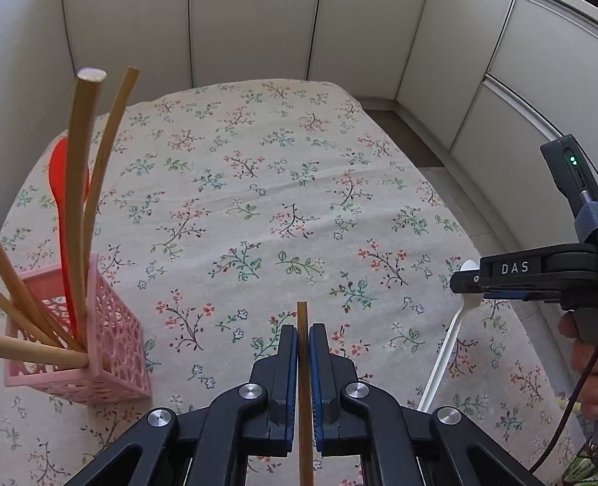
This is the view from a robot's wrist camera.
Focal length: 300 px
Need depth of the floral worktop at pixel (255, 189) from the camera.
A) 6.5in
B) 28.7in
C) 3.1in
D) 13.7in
D
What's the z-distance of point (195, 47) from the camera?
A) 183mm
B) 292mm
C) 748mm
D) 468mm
C
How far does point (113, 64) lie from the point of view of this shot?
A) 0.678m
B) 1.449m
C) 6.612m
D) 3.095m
A
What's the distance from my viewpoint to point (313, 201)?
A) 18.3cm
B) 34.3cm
B
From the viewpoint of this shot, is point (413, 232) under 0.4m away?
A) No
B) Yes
B
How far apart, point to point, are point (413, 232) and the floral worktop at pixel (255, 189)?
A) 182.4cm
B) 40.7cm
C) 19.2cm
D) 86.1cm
C
